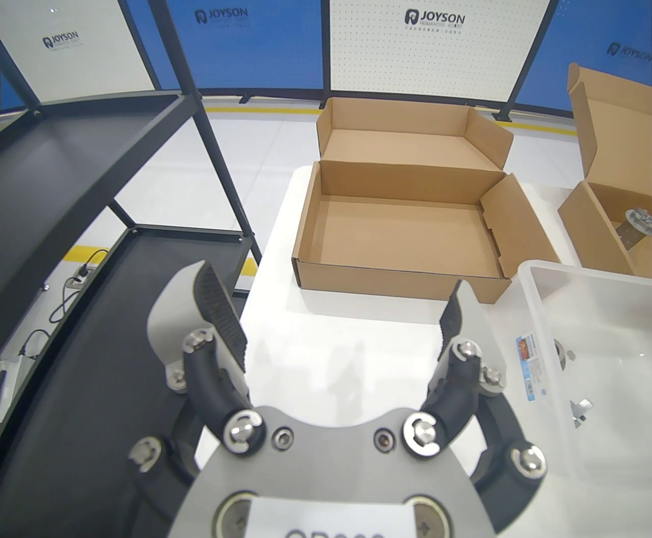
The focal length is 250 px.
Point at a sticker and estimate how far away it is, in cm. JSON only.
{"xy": [535, 378], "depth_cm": 21.3}
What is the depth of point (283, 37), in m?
1.552
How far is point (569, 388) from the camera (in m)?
0.263
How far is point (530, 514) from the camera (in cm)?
20.1
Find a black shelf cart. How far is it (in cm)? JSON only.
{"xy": [96, 391], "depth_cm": 47.4}
